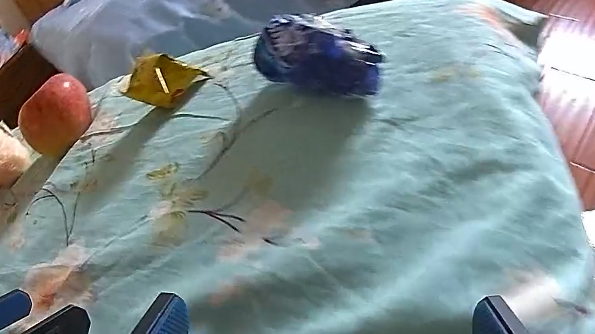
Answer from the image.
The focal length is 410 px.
To avoid crossing, the arm entering from the image's right edge should take which object, the yellow packet near (159, 82) or the blue plastic wrapper?
(1) the yellow packet
(2) the blue plastic wrapper
Answer:
2
Making a two-panel strip of the blue plastic wrapper and the yellow packet near (159, 82) arranged as they are in the photo, which panel goes on the right, the yellow packet near (159, 82) or the blue plastic wrapper?
(1) the blue plastic wrapper
(2) the yellow packet
Answer:
1
